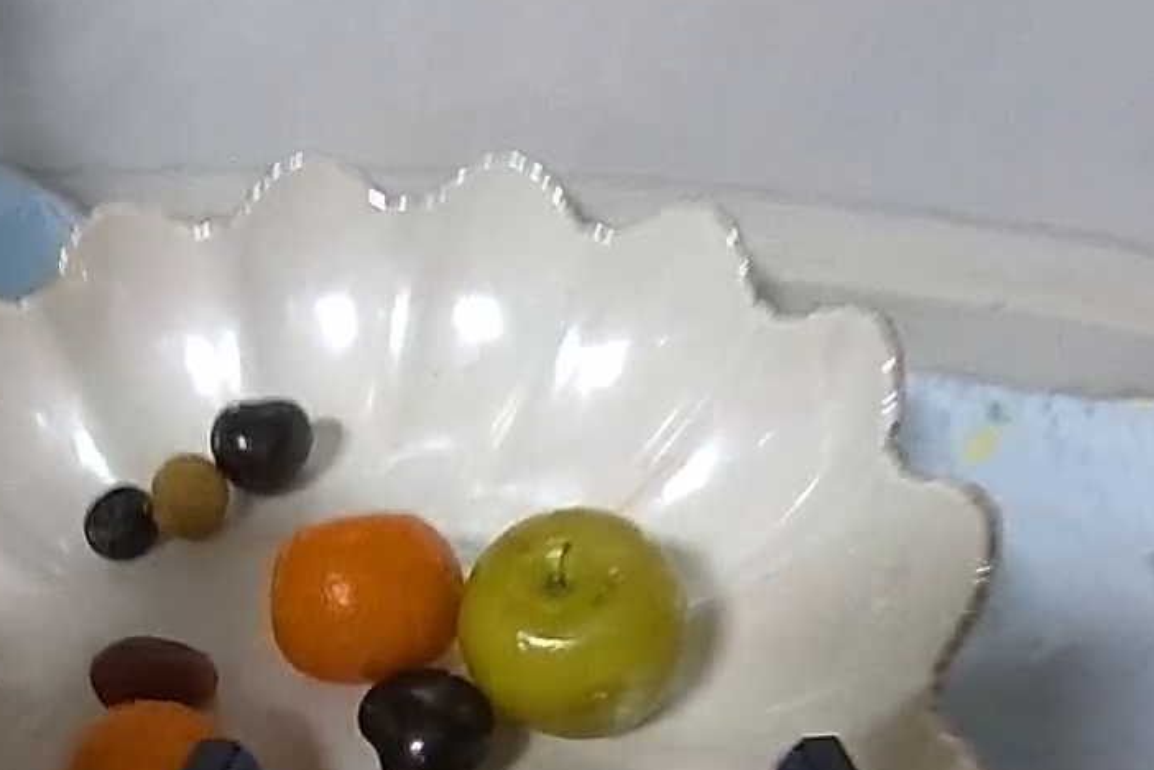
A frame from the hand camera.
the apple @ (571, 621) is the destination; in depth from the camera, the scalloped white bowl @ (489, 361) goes closer
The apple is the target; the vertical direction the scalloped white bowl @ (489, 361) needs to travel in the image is down.
